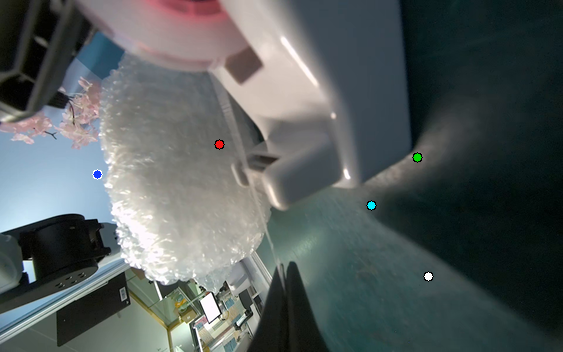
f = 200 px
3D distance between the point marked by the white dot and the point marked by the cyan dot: 1.3 in.
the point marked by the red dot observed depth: 5.1 in.
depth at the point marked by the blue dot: 24.5 in.
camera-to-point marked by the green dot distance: 2.5 in.
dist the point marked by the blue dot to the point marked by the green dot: 32.9 in.
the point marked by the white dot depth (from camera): 3.1 in.
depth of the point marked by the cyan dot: 3.4 in.
